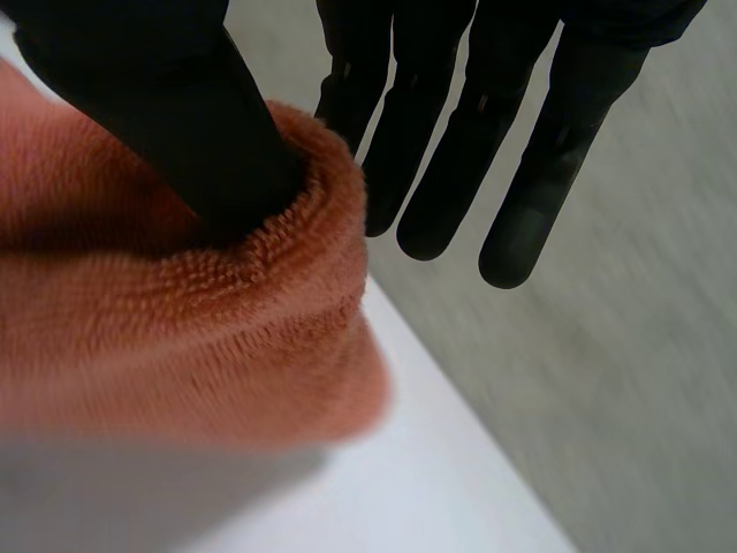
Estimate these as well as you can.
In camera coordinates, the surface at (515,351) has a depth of 0.580 m.
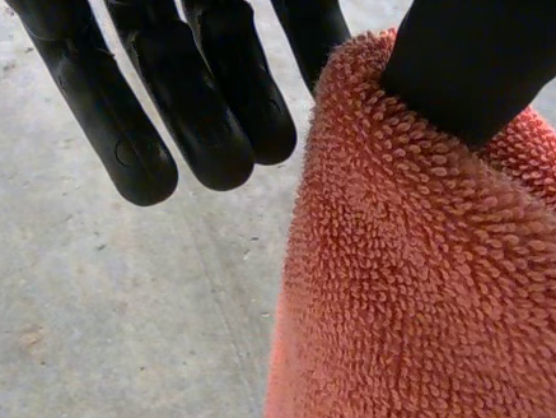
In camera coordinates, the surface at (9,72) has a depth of 0.686 m.
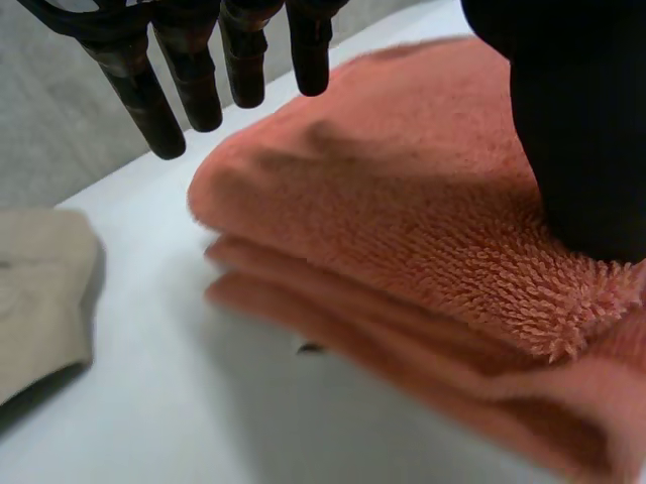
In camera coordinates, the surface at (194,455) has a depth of 0.132 m.
